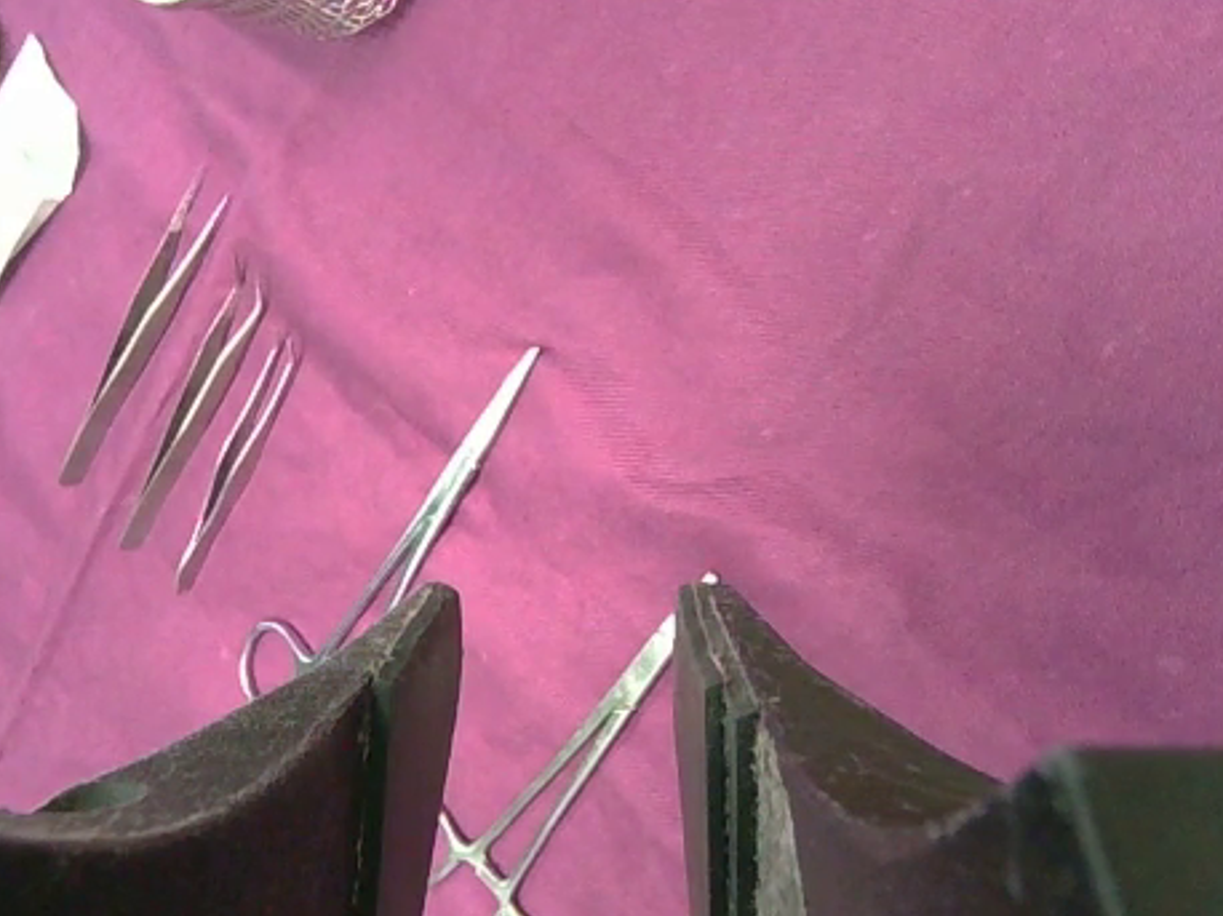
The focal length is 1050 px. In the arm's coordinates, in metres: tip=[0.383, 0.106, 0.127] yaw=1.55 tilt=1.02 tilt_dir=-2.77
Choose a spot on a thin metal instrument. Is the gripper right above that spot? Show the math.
Thin metal instrument: pixel (241, 447)
Where the gripper would land: (825, 567)
Error right in the picture: about -0.199 m
Error up in the picture: about 0.034 m
Picture right, in the arm's axes = (cos(yaw), sin(yaw)) = (cos(1.55), sin(1.55)) = (0.021, 1.000)
Picture up, in the arm's axes = (-sin(yaw), cos(yaw)) = (-1.000, 0.021)
Move = error right * picture right + error up * picture up = -0.199 * (0.021, 1.000) + 0.034 * (-1.000, 0.021) = (-0.038, -0.198) m
Target = tip + move = (0.383, 0.106) + (-0.038, -0.198) = (0.345, -0.092) m
Length of the move = sqrt((-0.038)^2 + (-0.198)^2) = 0.202 m
Lined up (within 0.02 m)? 0.202 >= 0.02, so no
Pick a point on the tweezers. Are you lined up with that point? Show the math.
Tweezers: pixel (225, 345)
Where the gripper would land: (825, 567)
Error right in the picture: about -0.205 m
Error up in the picture: about 0.068 m
Picture right, in the arm's axes = (cos(yaw), sin(yaw)) = (cos(1.55), sin(1.55)) = (0.021, 1.000)
Picture up, in the arm's axes = (-sin(yaw), cos(yaw)) = (-1.000, 0.021)
Move = error right * picture right + error up * picture up = -0.205 * (0.021, 1.000) + 0.068 * (-1.000, 0.021) = (-0.072, -0.204) m
Target = tip + move = (0.383, 0.106) + (-0.072, -0.204) = (0.311, -0.098) m
Length of the move = sqrt((-0.072)^2 + (-0.204)^2) = 0.216 m
Lined up (within 0.02 m)? 0.216 >= 0.02, so no
